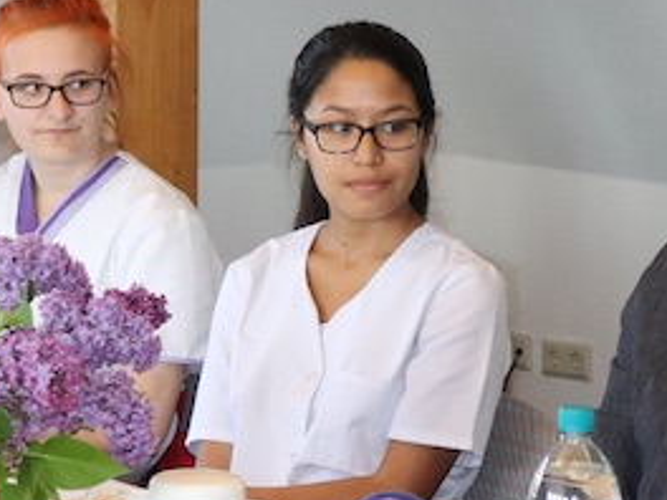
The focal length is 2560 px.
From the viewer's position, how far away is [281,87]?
20.3 feet

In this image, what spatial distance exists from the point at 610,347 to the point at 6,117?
89.5 inches

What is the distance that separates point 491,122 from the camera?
6.02 metres

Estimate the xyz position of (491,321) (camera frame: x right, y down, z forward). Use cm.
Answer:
(21, 10, 340)

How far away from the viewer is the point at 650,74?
5.41 meters

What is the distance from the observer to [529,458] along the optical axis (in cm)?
325

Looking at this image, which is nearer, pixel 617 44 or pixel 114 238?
pixel 114 238

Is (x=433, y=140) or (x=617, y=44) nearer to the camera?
(x=433, y=140)

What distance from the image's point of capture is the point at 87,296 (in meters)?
2.17

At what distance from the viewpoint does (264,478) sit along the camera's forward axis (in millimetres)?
3495

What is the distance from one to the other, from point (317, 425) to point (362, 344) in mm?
128

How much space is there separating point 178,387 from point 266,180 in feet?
8.57

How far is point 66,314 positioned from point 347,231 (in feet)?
4.54

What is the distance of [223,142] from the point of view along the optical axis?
20.4ft

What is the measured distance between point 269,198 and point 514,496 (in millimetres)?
3142

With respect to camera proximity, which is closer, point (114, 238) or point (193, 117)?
point (114, 238)

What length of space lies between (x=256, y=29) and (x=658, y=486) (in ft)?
10.7

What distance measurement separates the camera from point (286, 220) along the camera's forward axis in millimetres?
6354

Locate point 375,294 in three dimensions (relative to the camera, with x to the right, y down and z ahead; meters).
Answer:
(0.06, 0.06, 3.43)

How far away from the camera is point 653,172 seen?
560cm

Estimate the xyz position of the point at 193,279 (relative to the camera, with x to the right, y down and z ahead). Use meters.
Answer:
(-0.20, 0.04, 3.76)
